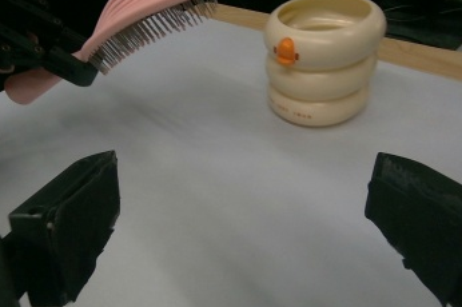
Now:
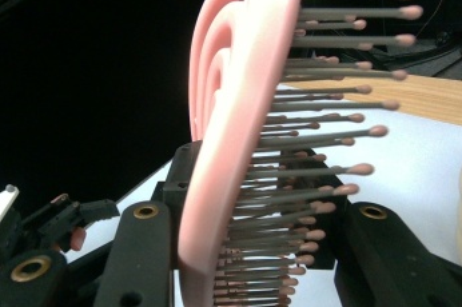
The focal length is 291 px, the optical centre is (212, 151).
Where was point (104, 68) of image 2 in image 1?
out of view
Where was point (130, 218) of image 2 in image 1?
on the gripper
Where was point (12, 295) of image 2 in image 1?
on the gripper
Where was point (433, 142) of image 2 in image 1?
hidden
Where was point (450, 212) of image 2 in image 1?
hidden
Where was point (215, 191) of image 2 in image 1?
moved
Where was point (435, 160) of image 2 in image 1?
hidden
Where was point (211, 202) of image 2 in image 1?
moved
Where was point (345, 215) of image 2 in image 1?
on the gripper
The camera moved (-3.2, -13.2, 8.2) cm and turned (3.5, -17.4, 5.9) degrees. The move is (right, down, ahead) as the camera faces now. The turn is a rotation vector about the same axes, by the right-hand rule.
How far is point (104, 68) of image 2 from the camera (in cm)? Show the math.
In image 1: out of view, so can't triangulate
Depth by eye ≈ 96.7 cm
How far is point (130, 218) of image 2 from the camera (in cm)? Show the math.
In image 1: it moves with the camera, so can't triangulate
Depth by eye ≈ 7.1 cm
